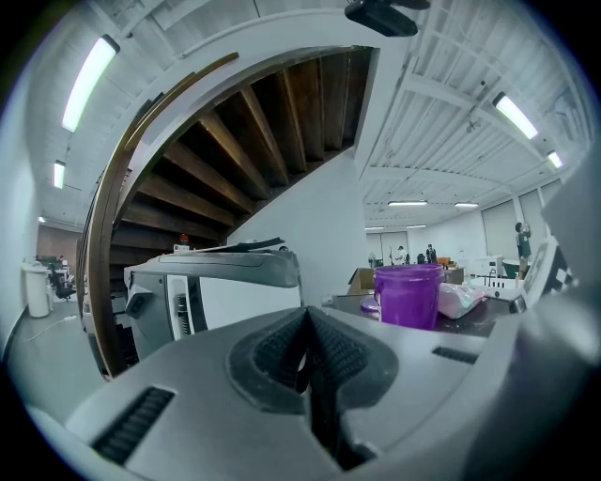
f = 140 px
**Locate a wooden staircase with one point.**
(234, 141)

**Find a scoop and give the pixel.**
Scoop not found

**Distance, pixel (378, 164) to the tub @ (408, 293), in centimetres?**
Approx. 267.6 cm

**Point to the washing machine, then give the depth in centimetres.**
No washing machine in view

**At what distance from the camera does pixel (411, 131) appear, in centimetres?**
Approx. 136.6 cm

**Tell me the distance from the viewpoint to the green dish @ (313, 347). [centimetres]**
Not in frame

